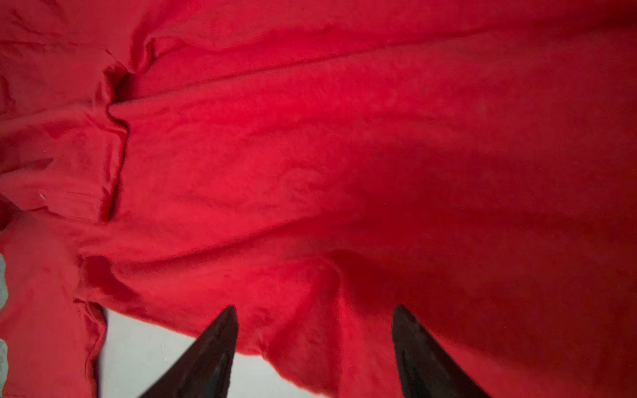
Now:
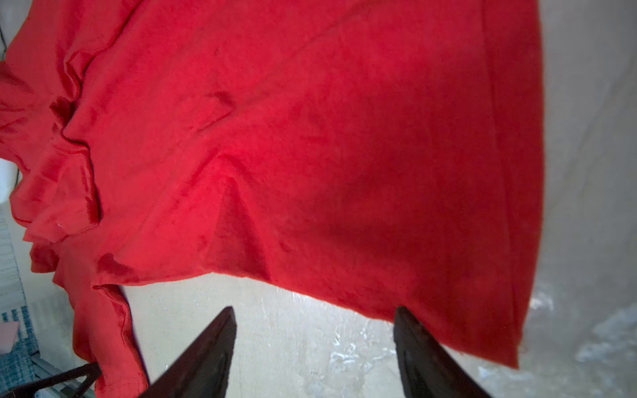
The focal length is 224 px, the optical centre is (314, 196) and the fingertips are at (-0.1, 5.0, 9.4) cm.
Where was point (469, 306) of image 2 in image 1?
out of view
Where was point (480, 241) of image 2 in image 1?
out of view
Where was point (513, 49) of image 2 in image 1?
out of view
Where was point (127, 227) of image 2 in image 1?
[151, 248]
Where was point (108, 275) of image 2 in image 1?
[103, 294]
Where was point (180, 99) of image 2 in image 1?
[300, 165]
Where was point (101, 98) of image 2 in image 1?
[185, 102]
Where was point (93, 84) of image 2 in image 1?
[176, 77]
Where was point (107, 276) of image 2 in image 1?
[100, 296]
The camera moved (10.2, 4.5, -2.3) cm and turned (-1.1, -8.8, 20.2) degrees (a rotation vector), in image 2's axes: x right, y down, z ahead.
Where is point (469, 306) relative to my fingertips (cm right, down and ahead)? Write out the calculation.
Same point in image 1: out of view, so can't triangulate
Depth by eye ≈ 9.9 cm
Right of the camera ≈ 6.9 cm
Down from the camera ≈ 4.5 cm
From the fingertips = (right, down, depth) − fingertips = (6.9, 4.5, 9.9) − (-0.1, 5.0, 9.4) = (7.0, -0.5, 0.5) cm
Between the fingers? no
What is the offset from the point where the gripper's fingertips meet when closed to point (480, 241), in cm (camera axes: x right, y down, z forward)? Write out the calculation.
Same point in image 1: out of view, so can't triangulate
Depth by eye ≈ 9.4 cm
Right of the camera = (x − centre x) × depth ÷ focal length = (480 − 314) × 9.4 ÷ 224 = 7.0 cm
Down from the camera = (y − centre y) × depth ÷ focal length = (241 − 196) × 9.4 ÷ 224 = 1.9 cm
From the fingertips = (right, down, depth) − fingertips = (7.0, 1.9, 9.4) − (-0.1, 5.0, 9.4) = (7.1, -3.1, 0.0) cm
Between the fingers? no
